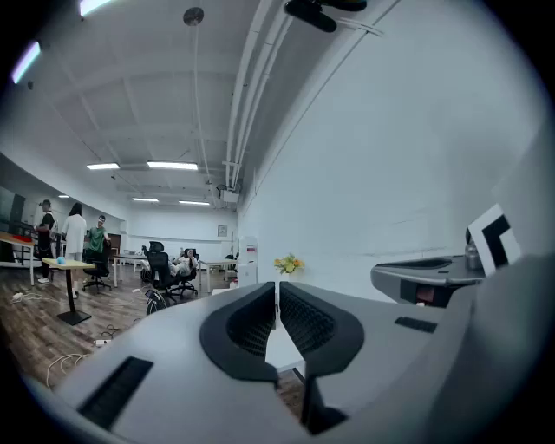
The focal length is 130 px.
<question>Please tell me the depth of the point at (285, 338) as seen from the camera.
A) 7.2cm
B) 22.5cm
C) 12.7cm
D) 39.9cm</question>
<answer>D</answer>
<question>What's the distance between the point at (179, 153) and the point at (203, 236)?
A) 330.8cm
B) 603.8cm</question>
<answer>A</answer>
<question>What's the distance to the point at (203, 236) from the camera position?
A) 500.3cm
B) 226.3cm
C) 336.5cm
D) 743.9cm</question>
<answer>A</answer>
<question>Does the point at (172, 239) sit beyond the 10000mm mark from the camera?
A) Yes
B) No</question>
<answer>B</answer>
